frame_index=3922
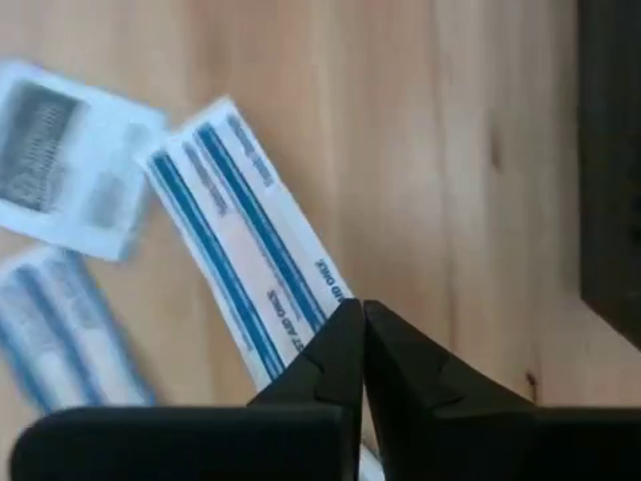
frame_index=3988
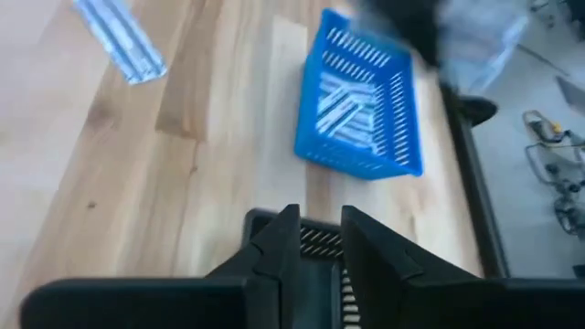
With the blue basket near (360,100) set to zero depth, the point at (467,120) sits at 7.5 centimetres.
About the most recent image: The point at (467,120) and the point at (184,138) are 37.6 centimetres apart.
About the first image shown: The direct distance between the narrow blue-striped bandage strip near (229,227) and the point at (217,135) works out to 2.9 centimetres.
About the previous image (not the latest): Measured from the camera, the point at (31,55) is 13.4 centimetres away.
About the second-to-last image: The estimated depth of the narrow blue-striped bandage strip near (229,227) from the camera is 13.6 centimetres.
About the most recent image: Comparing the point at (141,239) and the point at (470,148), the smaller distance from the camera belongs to the point at (141,239).
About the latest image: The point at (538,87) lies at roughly 326.4 centimetres from the camera.
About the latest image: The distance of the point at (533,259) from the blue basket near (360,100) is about 239.8 centimetres.
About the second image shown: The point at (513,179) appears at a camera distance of 229.1 centimetres.
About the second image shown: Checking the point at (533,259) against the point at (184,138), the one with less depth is the point at (184,138).
